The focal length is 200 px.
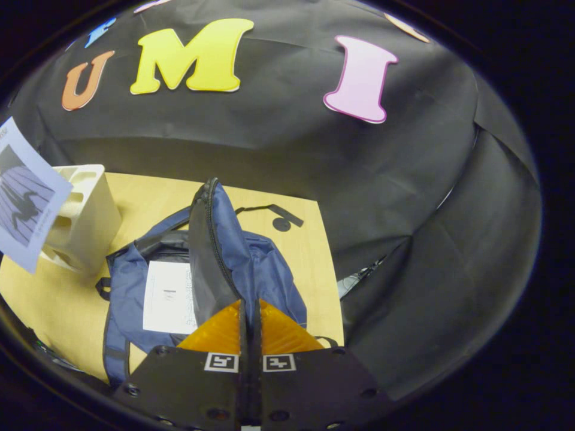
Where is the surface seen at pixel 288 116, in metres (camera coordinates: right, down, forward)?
(0.015, -0.284, 0.445)

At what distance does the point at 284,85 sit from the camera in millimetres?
388

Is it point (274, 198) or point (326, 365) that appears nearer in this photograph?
point (326, 365)

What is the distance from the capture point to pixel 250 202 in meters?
0.62

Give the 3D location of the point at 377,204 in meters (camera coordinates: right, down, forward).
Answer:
(0.319, -0.050, 0.646)

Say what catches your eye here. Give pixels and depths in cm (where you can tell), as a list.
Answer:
- creased black cloth wall [408, 198]: 59.9 cm
- light wooden table [54, 293]

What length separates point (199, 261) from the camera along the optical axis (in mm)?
151

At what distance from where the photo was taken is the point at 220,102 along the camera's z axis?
41.6cm

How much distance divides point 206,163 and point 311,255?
17.31 inches

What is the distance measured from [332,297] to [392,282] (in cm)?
50.1

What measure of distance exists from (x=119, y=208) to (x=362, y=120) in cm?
75.5

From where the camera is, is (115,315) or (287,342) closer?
(287,342)

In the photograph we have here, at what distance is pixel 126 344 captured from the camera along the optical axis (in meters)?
0.20

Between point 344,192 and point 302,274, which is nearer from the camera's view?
point 302,274

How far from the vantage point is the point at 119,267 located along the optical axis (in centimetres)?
29.1

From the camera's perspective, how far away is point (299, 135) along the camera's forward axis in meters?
0.49

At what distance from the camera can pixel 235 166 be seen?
0.57 metres

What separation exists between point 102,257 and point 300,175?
0.62m
